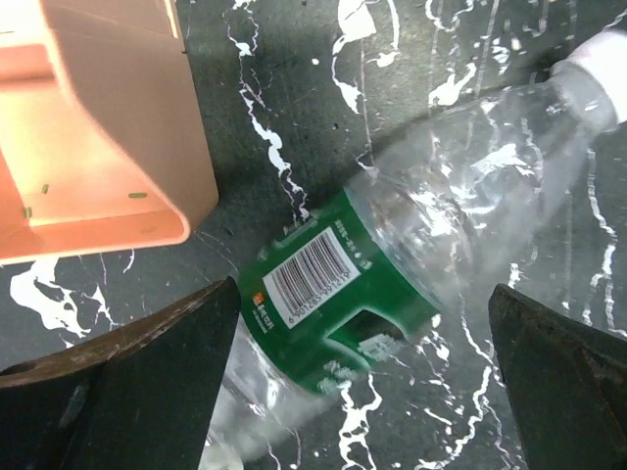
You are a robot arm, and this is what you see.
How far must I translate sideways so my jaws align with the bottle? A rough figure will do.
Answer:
Right 2 cm
